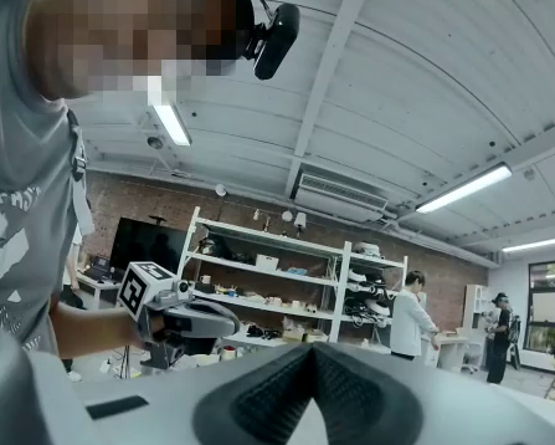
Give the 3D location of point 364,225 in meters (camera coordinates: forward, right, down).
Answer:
(2.734, 1.349, 0.023)

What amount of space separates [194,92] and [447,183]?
2.910m

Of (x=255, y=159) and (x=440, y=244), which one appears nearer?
(x=255, y=159)

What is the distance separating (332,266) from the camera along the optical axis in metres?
2.360

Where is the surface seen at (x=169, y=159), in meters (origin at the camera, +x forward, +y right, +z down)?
(2.677, -1.607, -0.947)

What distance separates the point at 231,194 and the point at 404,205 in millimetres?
2760

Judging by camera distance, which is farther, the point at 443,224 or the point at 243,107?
the point at 443,224

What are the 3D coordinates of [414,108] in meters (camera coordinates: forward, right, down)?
(1.209, 1.063, -0.993)

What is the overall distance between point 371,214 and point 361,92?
5.304 ft

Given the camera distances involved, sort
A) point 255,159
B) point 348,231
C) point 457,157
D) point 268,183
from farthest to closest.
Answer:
point 348,231, point 268,183, point 255,159, point 457,157

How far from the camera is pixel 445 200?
4.928 ft

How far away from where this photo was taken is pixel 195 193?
3.208 m

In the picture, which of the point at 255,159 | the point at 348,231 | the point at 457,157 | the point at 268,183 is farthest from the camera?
the point at 348,231

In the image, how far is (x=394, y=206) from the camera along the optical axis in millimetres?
2522

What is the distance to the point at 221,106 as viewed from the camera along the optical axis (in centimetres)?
174.3

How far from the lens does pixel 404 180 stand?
197.8 centimetres

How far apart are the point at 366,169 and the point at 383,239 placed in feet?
5.785

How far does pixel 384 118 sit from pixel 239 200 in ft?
8.001

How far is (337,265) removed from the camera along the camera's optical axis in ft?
7.598

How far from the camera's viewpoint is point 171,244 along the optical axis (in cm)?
259.4

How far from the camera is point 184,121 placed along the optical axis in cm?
197.6

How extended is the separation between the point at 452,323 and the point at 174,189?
20.358 ft

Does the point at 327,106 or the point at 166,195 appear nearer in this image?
the point at 327,106
